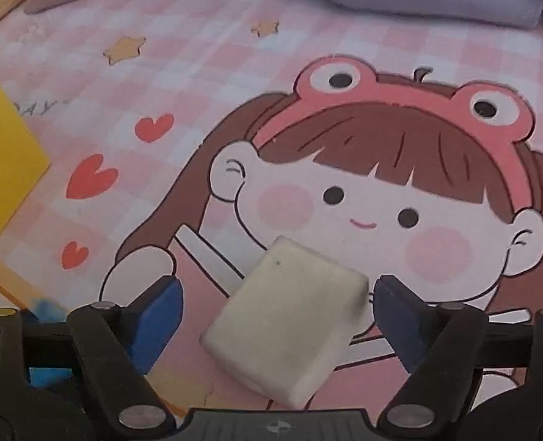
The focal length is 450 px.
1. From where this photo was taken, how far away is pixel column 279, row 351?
approx. 15.1 cm
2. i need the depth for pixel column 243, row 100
approx. 26.3 cm
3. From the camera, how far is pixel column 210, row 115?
approx. 26.0 cm
